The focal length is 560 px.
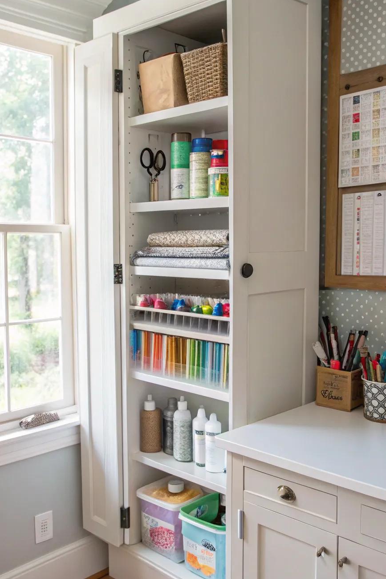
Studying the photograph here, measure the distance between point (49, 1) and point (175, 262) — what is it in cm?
118

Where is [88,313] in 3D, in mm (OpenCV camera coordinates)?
(-427, 96, 2294)

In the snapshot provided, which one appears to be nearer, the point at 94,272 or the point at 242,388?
the point at 242,388

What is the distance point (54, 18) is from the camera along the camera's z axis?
2.23 meters

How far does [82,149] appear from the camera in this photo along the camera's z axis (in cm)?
225

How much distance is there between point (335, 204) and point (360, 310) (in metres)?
0.37

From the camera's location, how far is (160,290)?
2310 millimetres

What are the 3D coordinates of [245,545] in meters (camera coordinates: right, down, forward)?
(0.15, 0.72, 1.57)

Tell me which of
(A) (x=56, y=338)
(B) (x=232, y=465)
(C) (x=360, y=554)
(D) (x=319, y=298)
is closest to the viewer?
(C) (x=360, y=554)

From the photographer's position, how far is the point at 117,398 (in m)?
2.18

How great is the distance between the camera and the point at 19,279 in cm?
228

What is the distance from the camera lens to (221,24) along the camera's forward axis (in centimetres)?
205

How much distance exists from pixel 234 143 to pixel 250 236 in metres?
0.29

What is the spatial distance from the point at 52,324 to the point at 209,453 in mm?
901

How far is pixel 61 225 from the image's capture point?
94.0 inches

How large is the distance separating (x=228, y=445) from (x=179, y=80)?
124 cm

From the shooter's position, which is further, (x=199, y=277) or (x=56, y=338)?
(x=56, y=338)

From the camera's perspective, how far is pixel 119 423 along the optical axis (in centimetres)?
220

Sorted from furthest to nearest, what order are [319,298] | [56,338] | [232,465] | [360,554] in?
[56,338] > [319,298] > [232,465] > [360,554]

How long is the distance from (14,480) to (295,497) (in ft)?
4.08

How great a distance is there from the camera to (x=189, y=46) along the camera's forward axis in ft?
7.45

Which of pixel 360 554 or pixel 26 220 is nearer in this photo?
pixel 360 554

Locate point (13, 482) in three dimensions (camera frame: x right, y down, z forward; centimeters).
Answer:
(-70, 75, 219)
